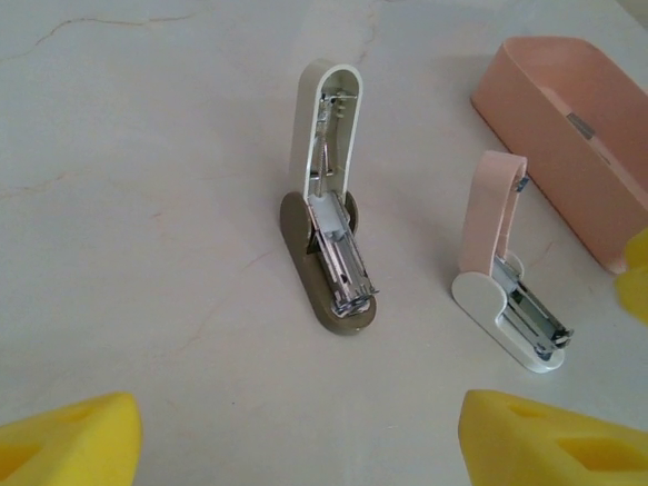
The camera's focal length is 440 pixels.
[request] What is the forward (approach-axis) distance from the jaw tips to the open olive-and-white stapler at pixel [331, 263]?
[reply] 0.095m
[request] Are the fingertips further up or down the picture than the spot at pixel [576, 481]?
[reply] up
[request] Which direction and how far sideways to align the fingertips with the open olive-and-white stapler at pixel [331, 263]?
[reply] 0.014m right
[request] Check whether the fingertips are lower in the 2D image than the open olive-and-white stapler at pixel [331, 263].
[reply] yes
